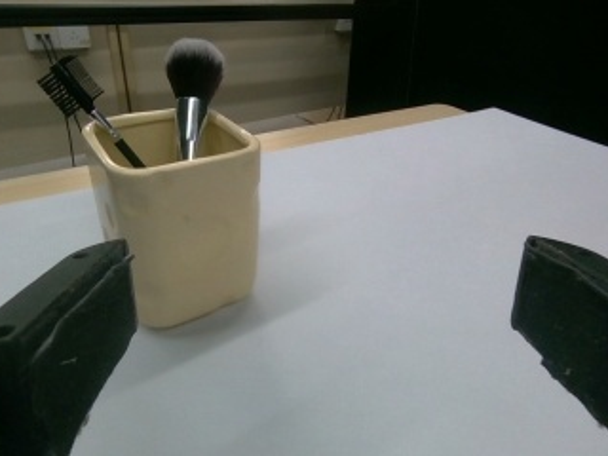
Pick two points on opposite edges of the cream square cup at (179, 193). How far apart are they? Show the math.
Physical size ≈ 13.0 cm
Edge pixels: (167, 112), (199, 316)
Size in the image = √((199 − 167)² + (316 − 112)²) = 206 px
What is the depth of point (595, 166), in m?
0.497
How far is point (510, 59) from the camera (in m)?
1.137
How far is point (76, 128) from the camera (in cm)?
134.5
